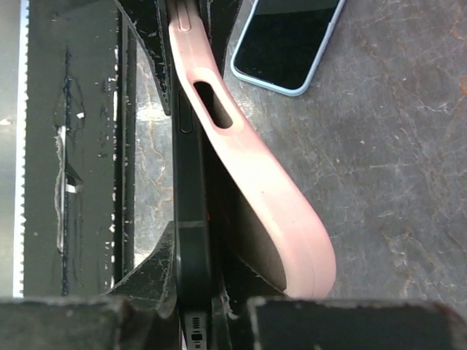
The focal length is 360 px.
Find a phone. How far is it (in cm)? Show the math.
Pixel: (291, 21)
Edge pixels: (250, 15), (324, 46)
Size in the image = √((324 − 250)² + (46 − 15)²) = 80 px
True size ≈ 7.6 cm
Distance = focal length × true size / size in the image = 360 × 7.6 / 80 = 34.2 cm
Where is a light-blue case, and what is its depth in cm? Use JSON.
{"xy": [291, 92], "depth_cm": 32.2}
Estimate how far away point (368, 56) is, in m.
0.314
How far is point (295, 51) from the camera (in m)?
0.323
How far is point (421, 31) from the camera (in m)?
0.303
